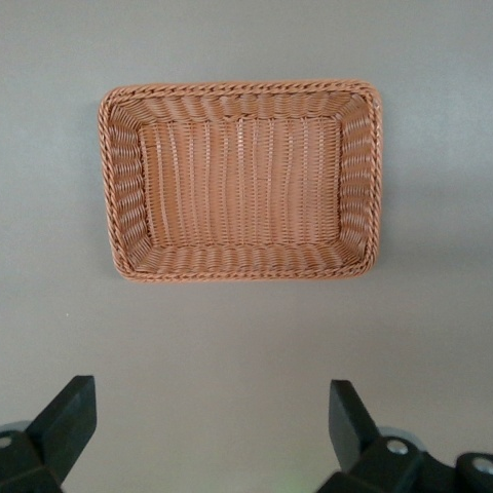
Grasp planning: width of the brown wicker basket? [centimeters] 24.3 centimeters.
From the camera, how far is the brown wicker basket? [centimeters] 55.2 centimeters.
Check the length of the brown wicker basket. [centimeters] 34.3 centimeters.
